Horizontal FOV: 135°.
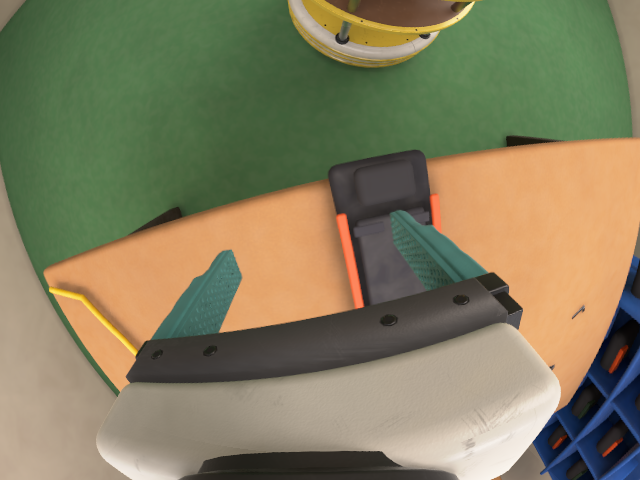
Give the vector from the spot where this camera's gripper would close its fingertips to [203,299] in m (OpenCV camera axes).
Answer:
(-0.054, 0.025, -0.058)

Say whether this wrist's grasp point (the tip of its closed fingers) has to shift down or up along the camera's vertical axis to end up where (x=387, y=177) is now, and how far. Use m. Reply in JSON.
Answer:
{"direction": "up", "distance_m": 0.087}

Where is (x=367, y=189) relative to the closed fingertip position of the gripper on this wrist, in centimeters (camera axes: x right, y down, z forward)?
(6.8, -7.1, 16.7)

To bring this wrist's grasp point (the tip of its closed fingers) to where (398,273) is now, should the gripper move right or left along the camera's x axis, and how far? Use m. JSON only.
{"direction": "right", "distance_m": 0.126}

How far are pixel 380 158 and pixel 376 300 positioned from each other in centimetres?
22.0

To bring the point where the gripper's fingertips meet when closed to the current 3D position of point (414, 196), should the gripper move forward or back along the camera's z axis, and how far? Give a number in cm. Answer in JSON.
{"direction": "forward", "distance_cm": 19.6}

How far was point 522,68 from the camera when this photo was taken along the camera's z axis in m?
0.904

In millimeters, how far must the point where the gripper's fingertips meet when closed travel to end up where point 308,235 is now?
247

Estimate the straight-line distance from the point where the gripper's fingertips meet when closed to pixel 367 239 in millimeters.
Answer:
212

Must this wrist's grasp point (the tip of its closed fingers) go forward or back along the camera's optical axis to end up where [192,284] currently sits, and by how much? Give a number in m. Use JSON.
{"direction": "back", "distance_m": 0.044}

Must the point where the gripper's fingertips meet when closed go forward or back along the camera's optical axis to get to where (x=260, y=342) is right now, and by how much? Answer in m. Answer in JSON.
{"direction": "back", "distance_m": 0.116}

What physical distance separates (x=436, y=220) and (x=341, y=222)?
14.3 centimetres

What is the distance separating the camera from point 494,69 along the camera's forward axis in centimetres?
92.0

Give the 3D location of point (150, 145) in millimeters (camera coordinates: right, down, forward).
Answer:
(-768, -428, 1018)

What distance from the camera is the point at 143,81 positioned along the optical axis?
905 millimetres

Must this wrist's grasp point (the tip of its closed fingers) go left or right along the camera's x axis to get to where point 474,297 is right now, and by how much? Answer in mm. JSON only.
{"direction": "right", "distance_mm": 47}

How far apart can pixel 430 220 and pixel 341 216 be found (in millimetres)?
144

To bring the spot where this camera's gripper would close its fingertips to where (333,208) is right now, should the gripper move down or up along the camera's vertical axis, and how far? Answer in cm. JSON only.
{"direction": "up", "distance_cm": 5.3}

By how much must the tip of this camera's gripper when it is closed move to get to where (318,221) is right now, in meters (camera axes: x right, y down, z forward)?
(0.003, -0.033, 0.238)

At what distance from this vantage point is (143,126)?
98.3 centimetres
